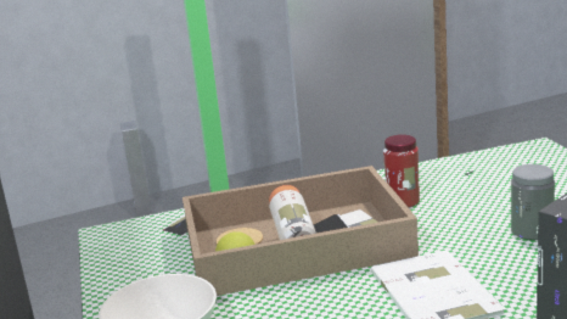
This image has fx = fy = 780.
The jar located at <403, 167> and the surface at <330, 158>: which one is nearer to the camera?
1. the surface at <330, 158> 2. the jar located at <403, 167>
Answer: 2
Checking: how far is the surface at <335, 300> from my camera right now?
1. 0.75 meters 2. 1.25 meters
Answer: 2
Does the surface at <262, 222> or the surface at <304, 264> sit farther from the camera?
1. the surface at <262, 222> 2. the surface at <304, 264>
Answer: 1
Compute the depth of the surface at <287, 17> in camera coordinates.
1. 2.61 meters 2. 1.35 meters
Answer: 1
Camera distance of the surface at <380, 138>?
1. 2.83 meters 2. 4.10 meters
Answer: 1
